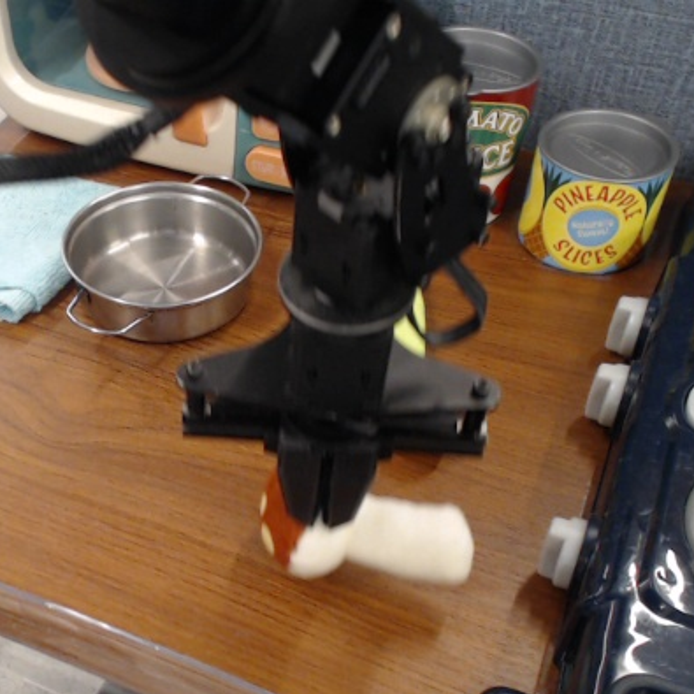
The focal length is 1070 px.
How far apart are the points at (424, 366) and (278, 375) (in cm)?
4.7
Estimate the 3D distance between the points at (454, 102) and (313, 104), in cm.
4.5
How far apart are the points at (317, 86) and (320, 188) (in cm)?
6.0
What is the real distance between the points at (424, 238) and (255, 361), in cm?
8.7
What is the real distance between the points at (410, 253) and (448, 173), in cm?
2.3
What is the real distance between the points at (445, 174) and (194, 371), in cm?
11.3
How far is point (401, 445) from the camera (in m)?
0.357
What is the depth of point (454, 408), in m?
0.336
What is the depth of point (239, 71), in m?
0.187
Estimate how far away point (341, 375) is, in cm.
32.4
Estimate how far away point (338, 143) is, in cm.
23.8
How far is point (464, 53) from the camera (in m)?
0.243
